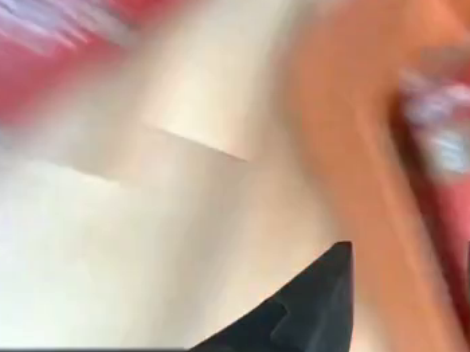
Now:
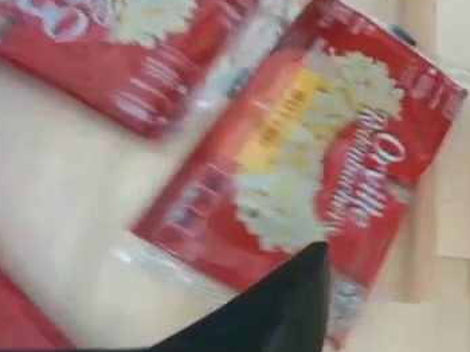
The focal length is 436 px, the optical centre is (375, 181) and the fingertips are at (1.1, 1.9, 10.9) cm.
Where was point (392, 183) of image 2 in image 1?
[101, 10]
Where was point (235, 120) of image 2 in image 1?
out of view
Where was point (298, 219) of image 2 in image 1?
out of view
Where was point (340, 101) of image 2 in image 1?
out of view
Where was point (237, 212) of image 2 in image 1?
out of view
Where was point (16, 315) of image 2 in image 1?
out of view
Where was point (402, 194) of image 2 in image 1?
[116, 30]
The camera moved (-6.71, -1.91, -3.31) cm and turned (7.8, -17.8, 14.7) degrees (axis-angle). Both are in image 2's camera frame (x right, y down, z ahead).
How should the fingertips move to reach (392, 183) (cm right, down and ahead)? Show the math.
Match in image 1: (101, 10)
Lens distortion: small
With the camera's turn undone = (101, 10) rotated by (-7.8, 17.8, -14.7) degrees = (247, 139)
Parallax in x = 247 − 392 = -145 px
Pixels from centre = 247 − 375 = -128 px
Depth = (focal length × move right − pixels from centre × move ahead) / parallax = (436 × (-6.71) − (-128) × (-3.31)) / (-145) = (-2925.56 − 423.68) / (-145) = -3349.24 / (-145) = 23.1 cm
Right of the camera = (x − centre x) × depth / focal length = (392 − 375) × 23.1 / 436 = 0.9 cm
Down from the camera = (y − centre y) × depth / focal length = (183 − 181) × 23.1 / 436 = 0.1 cm
From the fingertips = (right, down, depth) − fingertips = (0.9, 0.1, 23.1) − (1.1, 1.9, 10.9) = (-0.2, -1.8, 12.2) cm
Would the fingertips close on that exact spot? no
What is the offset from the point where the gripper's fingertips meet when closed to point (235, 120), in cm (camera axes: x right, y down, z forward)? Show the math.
Match in image 1: out of view, so can't triangulate
Depth by eye ≈ 21.2 cm
Right of the camera = (x − centre x) × depth / focal length = (235 − 375) × 21.2 / 436 = -6.8 cm
Down from the camera = (y − centre y) × depth / focal length = (120 − 181) × 21.2 / 436 = -3.0 cm
From the fingertips = (right, down, depth) − fingertips = (-6.8, -3.0, 21.2) − (1.1, 1.9, 10.9) = (-7.9, -4.9, 10.3) cm
Would the fingertips close on that exact spot? no
